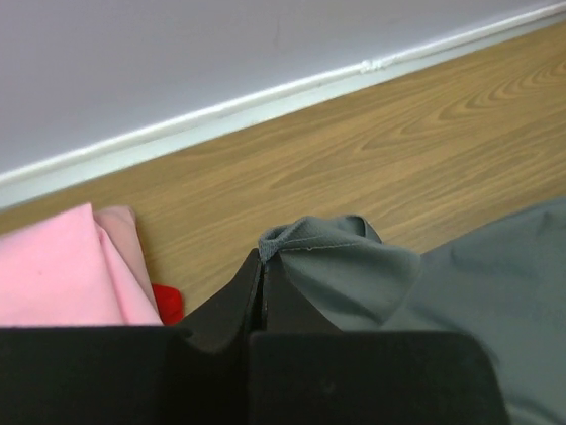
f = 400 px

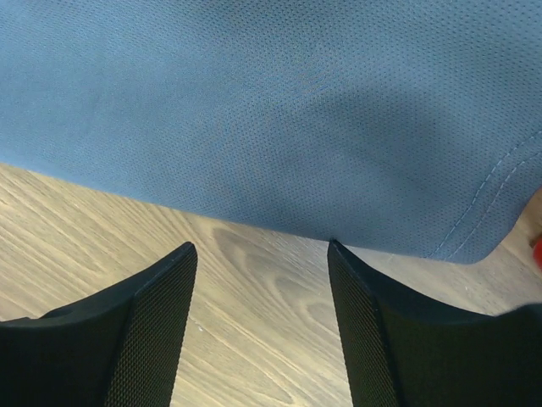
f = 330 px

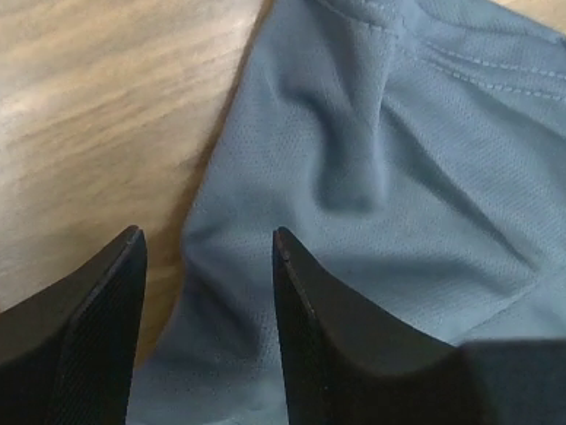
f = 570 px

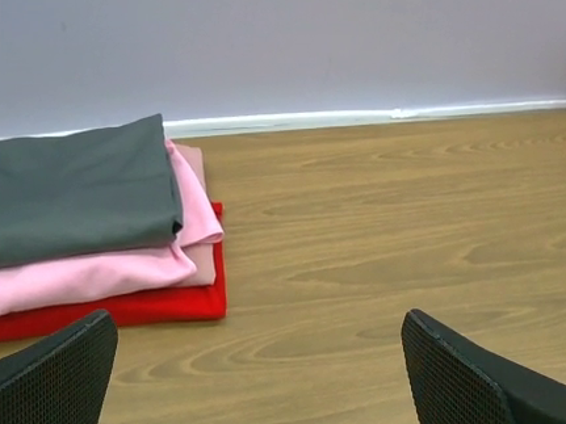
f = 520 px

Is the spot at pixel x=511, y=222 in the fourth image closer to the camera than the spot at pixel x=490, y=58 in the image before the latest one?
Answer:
no
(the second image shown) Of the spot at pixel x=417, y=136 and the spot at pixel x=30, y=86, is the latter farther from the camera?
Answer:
yes
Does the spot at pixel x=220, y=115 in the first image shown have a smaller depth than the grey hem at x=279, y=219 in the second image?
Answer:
no
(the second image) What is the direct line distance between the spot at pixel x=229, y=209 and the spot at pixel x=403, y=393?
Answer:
about 11cm
